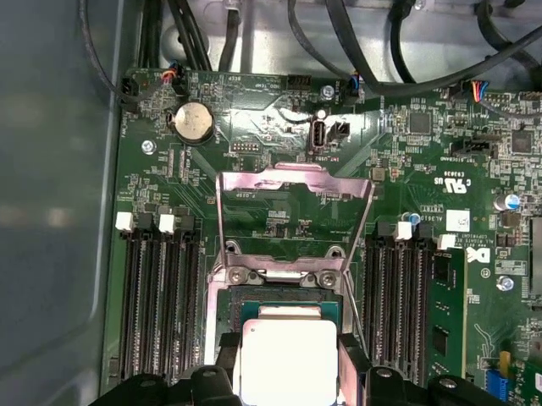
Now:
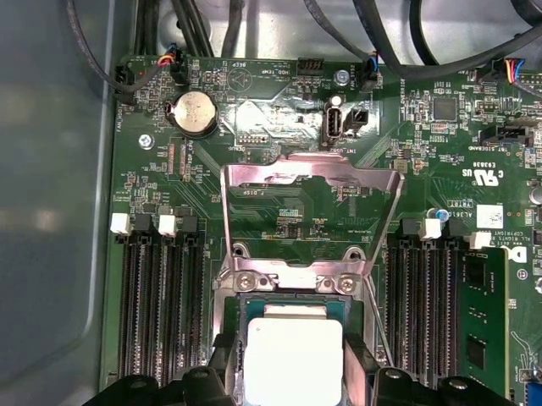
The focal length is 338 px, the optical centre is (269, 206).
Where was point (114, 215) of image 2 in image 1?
[119, 213]
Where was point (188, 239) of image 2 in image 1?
[185, 237]
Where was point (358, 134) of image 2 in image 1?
[341, 144]
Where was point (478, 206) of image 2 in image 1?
[448, 211]
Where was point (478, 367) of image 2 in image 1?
[441, 354]
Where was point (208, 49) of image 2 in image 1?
[207, 62]
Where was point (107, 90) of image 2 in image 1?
[114, 100]
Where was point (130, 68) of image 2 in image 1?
[135, 80]
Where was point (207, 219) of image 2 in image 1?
[203, 218]
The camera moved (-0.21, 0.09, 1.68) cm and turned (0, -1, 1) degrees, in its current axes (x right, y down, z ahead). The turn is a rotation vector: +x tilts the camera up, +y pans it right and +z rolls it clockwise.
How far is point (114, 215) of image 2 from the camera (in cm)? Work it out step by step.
Match in image 1: (119, 213)
Lens distortion: small
Corrected for the turn = (119, 213) rotated by (0, 1, -1) degrees = (126, 215)
Parallax in x = 126 - 114 = 12 px
Pixels from centre = 126 - 269 = -143 px
Depth = (focal length × move right - pixels from centre × move ahead) / parallax = (338 × (-0.21) - (-143) × 1.68) / 12 = (-70.98 - (-240.24)) / 12 = 169.26 / 12 = 14.1 cm
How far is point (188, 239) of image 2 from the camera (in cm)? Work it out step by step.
Match in image 1: (185, 237)
Lens distortion: small
Corrected for the turn = (185, 237) rotated by (0, 1, -1) degrees = (192, 238)
Parallax in x = 192 - 188 = 4 px, too small to triangulate
Depth by eye ≈ 14.9 cm
